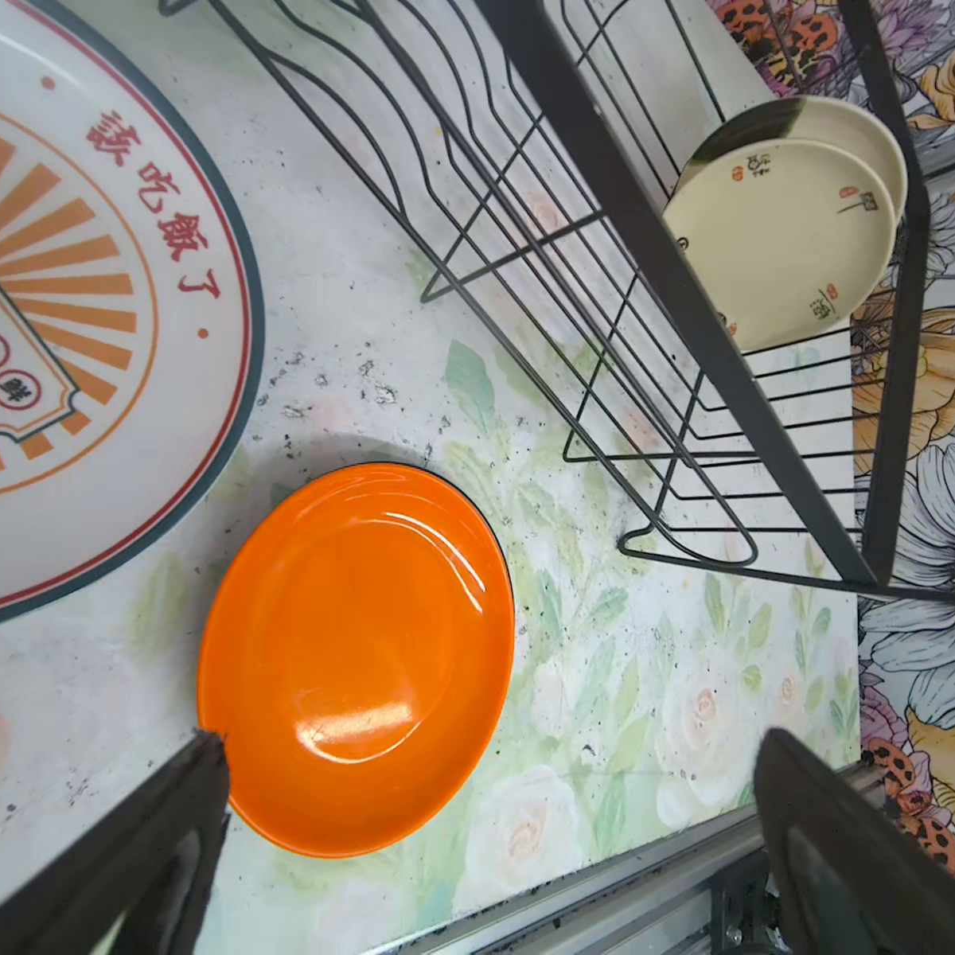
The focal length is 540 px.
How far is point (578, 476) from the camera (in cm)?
35.9
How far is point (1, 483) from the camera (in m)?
0.16
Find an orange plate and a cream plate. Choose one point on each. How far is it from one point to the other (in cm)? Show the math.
Orange plate: at (357, 651), depth ≈ 24.2 cm
Cream plate: at (781, 220), depth ≈ 36.9 cm
Difference across the image ≈ 35.0 cm
Depth difference = 36.9 - 24.2 = 12.7 cm
Distance = sqrt(difference across the image^2 + depth difference^2) = sqrt(35.0^2 + 12.7^2) = 37.2 cm
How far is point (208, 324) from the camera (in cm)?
19.0
